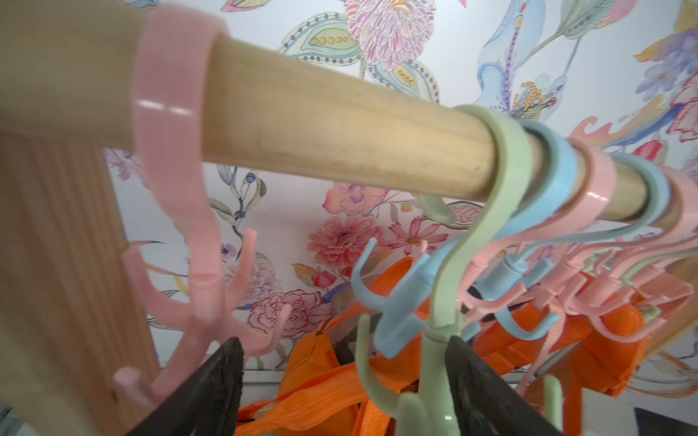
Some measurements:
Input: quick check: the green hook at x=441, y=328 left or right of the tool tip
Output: Right.
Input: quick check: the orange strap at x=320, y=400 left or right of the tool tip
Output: Left.
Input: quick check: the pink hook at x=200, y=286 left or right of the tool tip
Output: Left.
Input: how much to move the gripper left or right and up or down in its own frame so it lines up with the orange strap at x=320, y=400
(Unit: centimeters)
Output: Left 1.5 cm, down 7.3 cm.
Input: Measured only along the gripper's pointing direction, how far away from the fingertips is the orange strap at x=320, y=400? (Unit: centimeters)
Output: 2.2 cm.
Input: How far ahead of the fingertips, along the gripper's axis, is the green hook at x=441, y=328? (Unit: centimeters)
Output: 0.7 cm.
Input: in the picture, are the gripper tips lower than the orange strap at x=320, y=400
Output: No.
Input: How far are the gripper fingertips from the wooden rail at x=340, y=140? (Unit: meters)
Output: 0.076 m.
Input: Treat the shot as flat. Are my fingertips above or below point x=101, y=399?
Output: Above.
